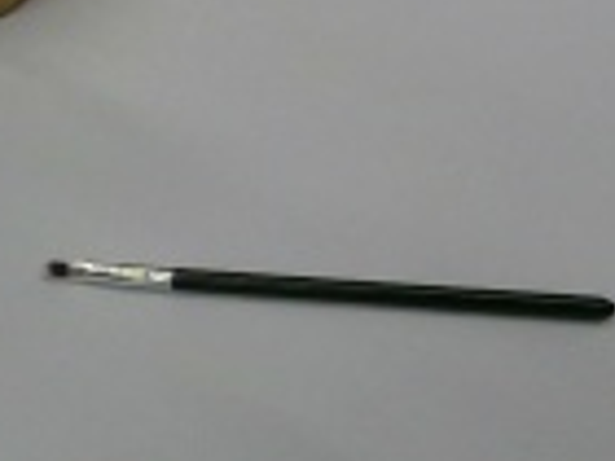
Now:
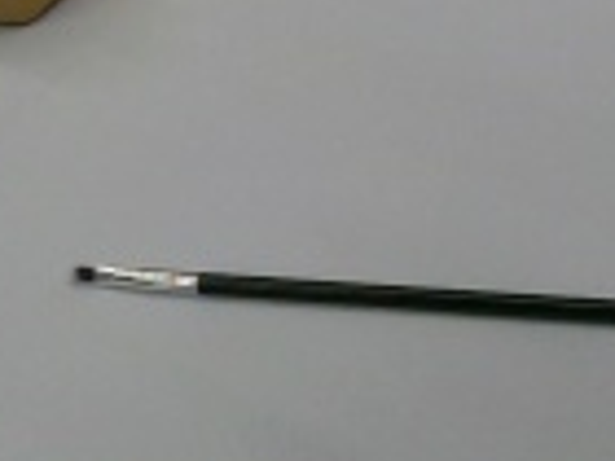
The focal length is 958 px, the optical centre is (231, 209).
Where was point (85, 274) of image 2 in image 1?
[59, 269]
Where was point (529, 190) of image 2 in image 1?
[509, 186]
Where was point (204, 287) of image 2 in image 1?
[178, 283]
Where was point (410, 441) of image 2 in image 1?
[389, 440]
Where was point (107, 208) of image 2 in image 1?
[83, 203]
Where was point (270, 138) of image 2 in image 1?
[248, 132]
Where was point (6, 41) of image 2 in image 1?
out of view
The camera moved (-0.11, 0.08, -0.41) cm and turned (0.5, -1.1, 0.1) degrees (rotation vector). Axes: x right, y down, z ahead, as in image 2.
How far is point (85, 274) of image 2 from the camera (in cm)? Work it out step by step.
In image 1: (59, 269)
Lens distortion: small
Corrected for the turn = (59, 269) rotated by (-0.5, 1.1, -0.1) degrees = (78, 277)
Shift in x = 78 − 85 = -7 px, too small to triangulate
Depth by eye ≈ 26.7 cm
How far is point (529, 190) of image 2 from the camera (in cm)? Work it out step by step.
In image 1: (509, 186)
Lens distortion: small
Corrected for the turn = (509, 186) rotated by (-0.5, 1.1, -0.1) degrees = (529, 194)
Shift in y = 194 − 190 = 4 px, too small to triangulate
Depth by eye ≈ 27.9 cm
